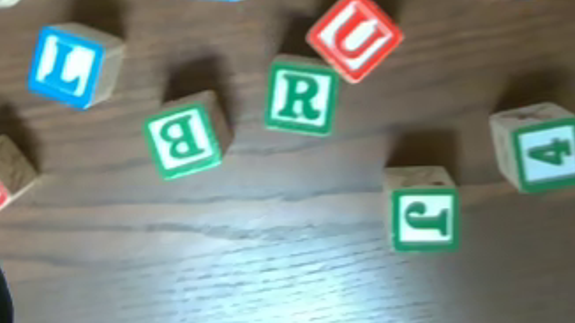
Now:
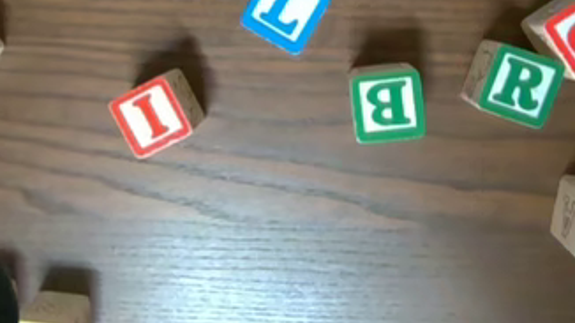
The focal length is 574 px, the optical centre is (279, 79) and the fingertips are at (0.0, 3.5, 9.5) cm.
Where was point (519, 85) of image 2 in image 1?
[298, 98]
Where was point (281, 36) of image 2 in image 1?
[66, 94]
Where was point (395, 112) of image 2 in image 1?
[190, 144]
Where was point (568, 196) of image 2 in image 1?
[384, 191]
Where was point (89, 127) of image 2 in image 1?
out of view
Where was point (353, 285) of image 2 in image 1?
[214, 307]
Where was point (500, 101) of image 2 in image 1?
[284, 116]
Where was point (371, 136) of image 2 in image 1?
[173, 172]
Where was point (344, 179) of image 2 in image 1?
[181, 210]
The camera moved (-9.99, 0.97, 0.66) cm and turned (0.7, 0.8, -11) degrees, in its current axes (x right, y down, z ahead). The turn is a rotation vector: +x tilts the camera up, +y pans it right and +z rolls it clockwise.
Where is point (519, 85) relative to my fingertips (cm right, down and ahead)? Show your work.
Match in image 1: (298, 98)
Lens distortion: small
Corrected for the turn = (298, 98) rotated by (-0.7, -0.8, 11) degrees = (285, 107)
Parallax in x = 285 - 519 = -234 px
Pixels from centre = 285 - 279 = 6 px
Depth = (focal length * move right - pixels from centre * move ahead) / parallax = (574 * (-9.99) - 6 * 0.66) / (-234) = (-5734.26 - 3.96) / (-234) = -5738.22 / (-234) = 24.5 cm
Right of the camera = (x - centre x) * depth / focal length = (519 - 279) * 24.5 / 574 = 10.2 cm
Down from the camera = (y - centre y) * depth / focal length = (85 - 79) * 24.5 / 574 = 0.3 cm
Offset = (right, down, depth) - fingertips = (10.2, 0.3, 24.5) - (0.0, 3.5, 9.5) = (10.2, -3.2, 15.0) cm
Is that point where the fingertips would close? no
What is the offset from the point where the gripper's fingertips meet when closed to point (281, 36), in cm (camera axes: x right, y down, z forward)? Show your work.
Match in image 1: (66, 94)
Lens distortion: small
Corrected for the turn = (66, 94) rotated by (-0.7, -0.8, 11) degrees = (57, 59)
Parallax in x = 57 - 281 = -224 px
Pixels from centre = 57 - 279 = -222 px
Depth = (focal length * move right - pixels from centre * move ahead) / parallax = (574 * (-9.99) - (-222) * 0.66) / (-224) = (-5734.26 - (-146.52)) / (-224) = -5587.74 / (-224) = 24.9 cm
Right of the camera = (x - centre x) * depth / focal length = (281 - 279) * 24.9 / 574 = 0.1 cm
Down from the camera = (y - centre y) * depth / focal length = (36 - 79) * 24.9 / 574 = -1.9 cm
Offset = (right, down, depth) - fingertips = (0.1, -1.9, 24.9) - (0.0, 3.5, 9.5) = (0.1, -5.4, 15.4) cm
Is that point where the fingertips would close? no
